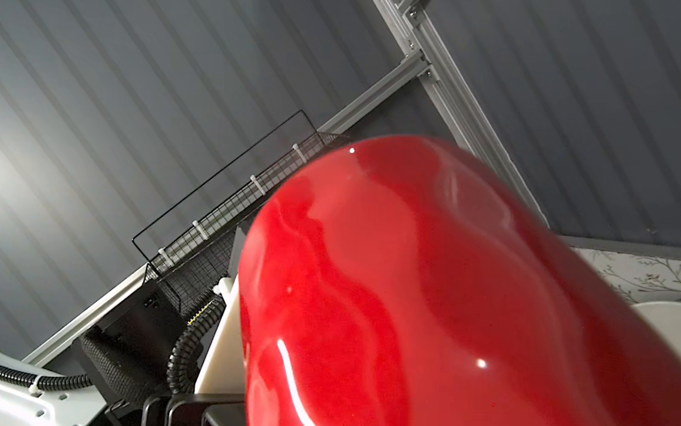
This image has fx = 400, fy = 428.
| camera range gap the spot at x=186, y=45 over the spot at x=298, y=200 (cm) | 58 |
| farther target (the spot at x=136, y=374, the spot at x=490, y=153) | spot at x=490, y=153 |
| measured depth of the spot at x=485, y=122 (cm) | 77 |
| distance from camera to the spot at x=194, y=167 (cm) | 68 |
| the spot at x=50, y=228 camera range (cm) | 62 |
